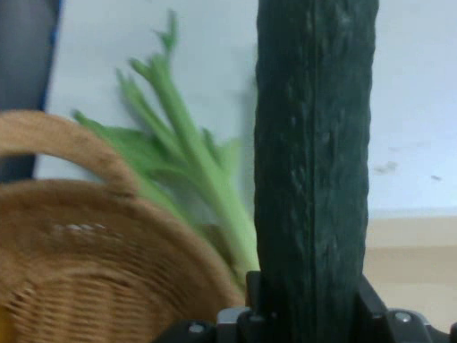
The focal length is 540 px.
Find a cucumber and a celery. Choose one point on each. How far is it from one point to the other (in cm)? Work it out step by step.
Cucumber: pixel (315, 169), depth ≈ 13.8 cm
Celery: pixel (190, 159), depth ≈ 38.6 cm
Gap across the image ≈ 4.9 cm
Depth gap = 38.6 - 13.8 = 24.8 cm
Straight-line distance = √(gap across the image² + depth gap²) = √(4.9² + 24.8²) = 25.3 cm
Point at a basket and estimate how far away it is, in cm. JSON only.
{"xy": [82, 284], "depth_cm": 37.8}
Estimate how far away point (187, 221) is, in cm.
38.5
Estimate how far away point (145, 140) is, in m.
0.411
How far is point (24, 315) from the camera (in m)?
0.377
